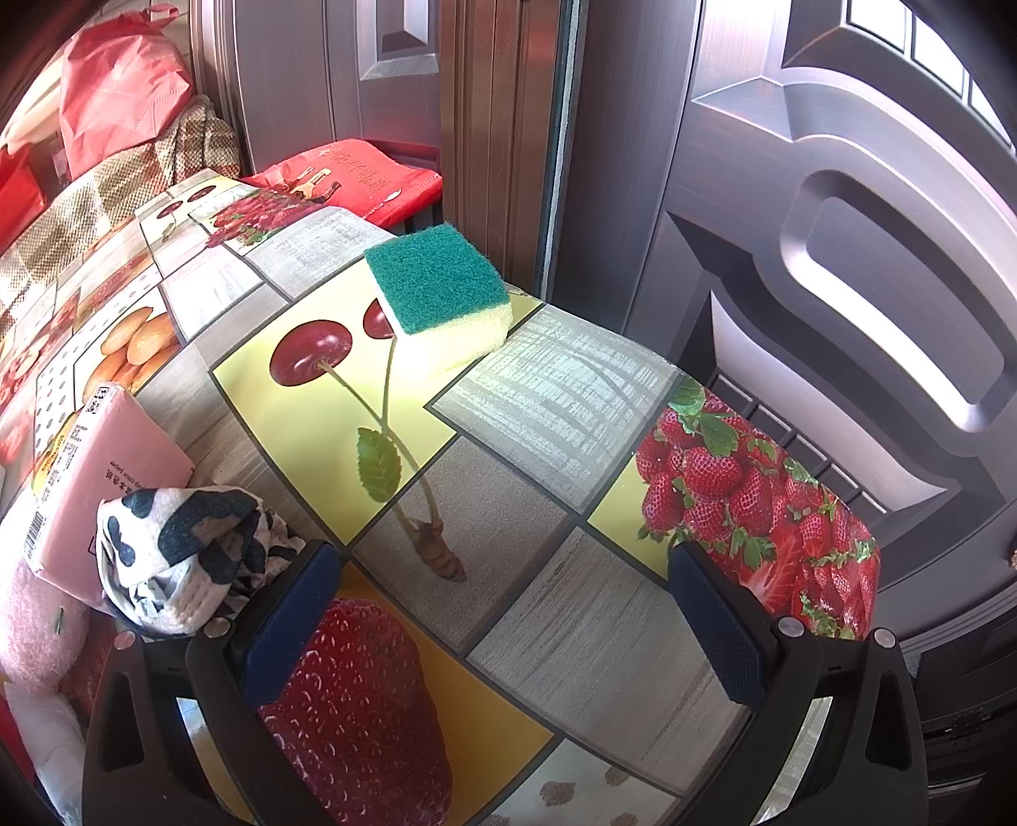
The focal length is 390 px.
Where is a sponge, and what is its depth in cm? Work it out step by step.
Position in the image: (443, 297)
Opposite edges: (386, 316), (500, 276)
Apparent size = √((500 - 386)² + (316 - 276)²) = 121 px
True size ≈ 4.3 cm
Depth = focal length · true size / apparent size = 390 · 4.3 / 121 = 13.9 cm
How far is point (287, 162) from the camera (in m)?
0.504
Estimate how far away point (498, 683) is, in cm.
9.3
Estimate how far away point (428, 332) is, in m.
0.125
